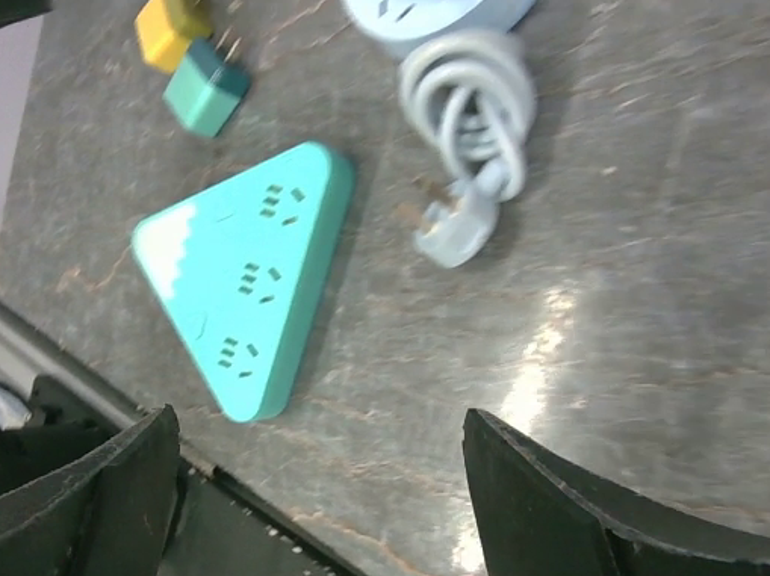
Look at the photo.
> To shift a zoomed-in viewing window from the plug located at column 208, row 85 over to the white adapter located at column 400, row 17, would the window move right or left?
Right
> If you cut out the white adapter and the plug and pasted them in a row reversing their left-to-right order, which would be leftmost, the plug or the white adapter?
The white adapter
